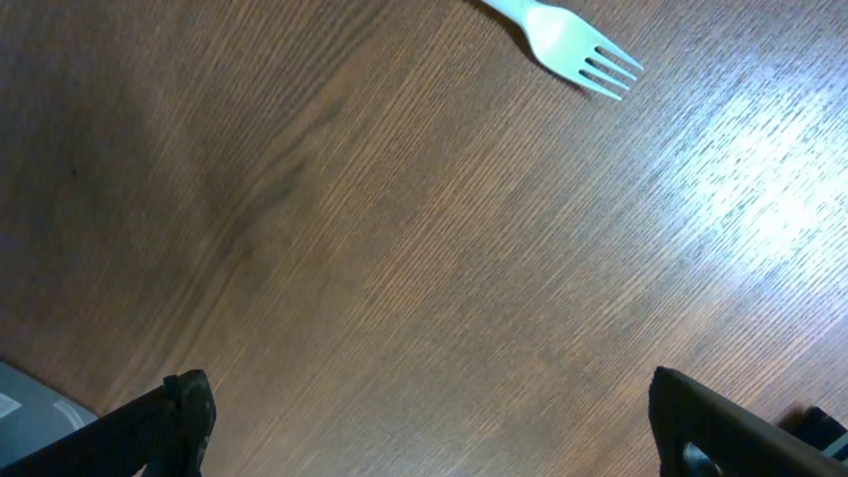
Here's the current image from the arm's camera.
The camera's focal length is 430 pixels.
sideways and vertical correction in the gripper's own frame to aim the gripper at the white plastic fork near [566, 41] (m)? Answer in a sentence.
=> To center the white plastic fork near [566, 41] on the tool axis, the gripper moves 0.069 m to the right and 0.071 m up.
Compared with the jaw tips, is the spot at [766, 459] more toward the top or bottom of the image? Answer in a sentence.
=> The spot at [766, 459] is closer to the bottom edge than the jaw tips.
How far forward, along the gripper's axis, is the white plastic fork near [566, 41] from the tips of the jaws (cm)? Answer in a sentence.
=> The white plastic fork near [566, 41] lies ahead of the gripper tips, along the gripper axis, by 15.4 cm.
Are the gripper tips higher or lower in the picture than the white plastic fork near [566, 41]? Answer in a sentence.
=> The gripper tips are lower in the picture.
